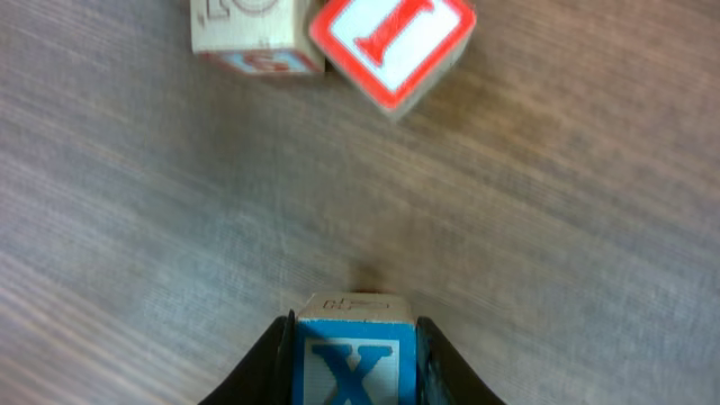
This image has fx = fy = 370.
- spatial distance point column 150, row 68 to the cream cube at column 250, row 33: 6 centimeters.
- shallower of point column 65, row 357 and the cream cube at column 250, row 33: The cream cube at column 250, row 33.
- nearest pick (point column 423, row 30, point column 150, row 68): Point column 423, row 30.
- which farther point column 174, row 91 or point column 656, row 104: Point column 174, row 91.
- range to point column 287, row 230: 13 centimeters.
